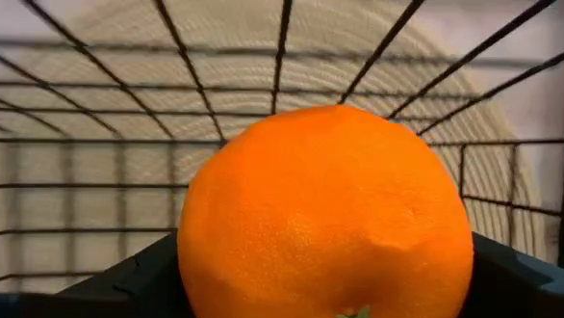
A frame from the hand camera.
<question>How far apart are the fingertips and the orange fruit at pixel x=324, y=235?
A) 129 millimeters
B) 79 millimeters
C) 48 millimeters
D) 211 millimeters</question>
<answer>C</answer>
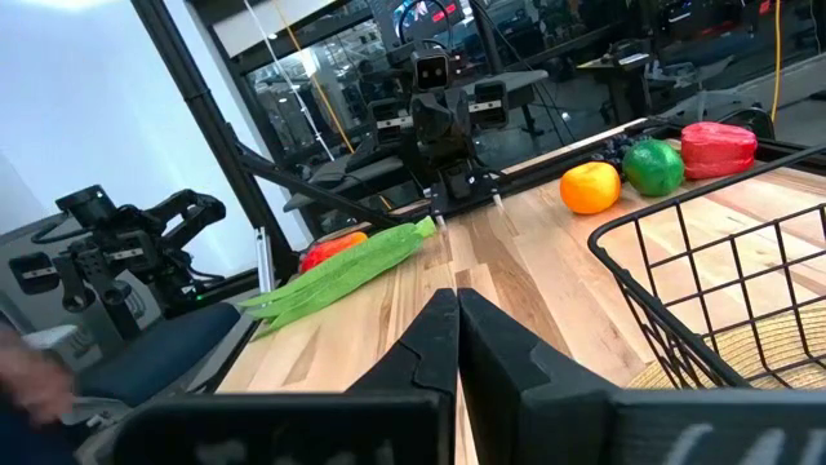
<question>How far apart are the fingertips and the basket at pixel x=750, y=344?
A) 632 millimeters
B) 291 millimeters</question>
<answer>B</answer>
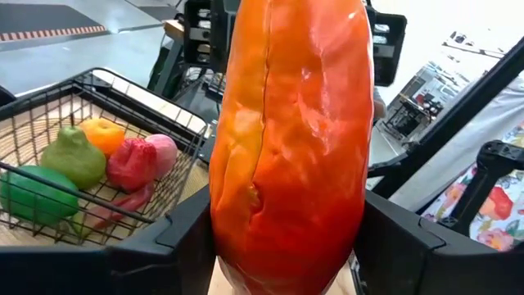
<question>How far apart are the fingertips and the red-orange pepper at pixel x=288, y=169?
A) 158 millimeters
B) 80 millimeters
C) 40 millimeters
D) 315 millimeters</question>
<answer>C</answer>
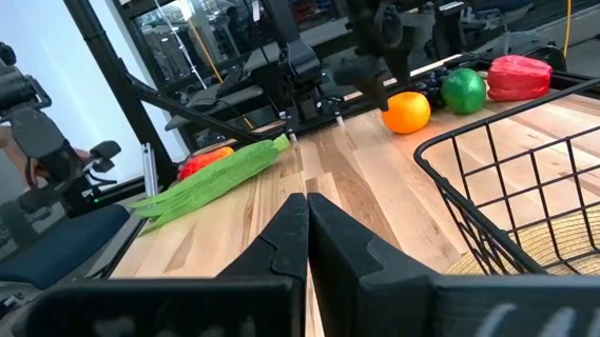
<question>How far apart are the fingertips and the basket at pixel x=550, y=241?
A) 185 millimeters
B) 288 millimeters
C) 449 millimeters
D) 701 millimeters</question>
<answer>B</answer>
